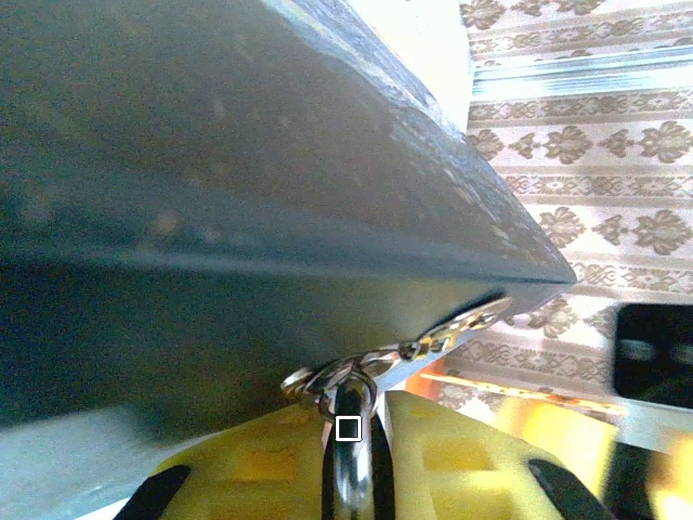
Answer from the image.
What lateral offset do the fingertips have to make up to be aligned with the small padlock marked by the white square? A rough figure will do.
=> 2 mm left
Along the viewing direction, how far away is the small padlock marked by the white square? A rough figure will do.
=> Around 66 mm
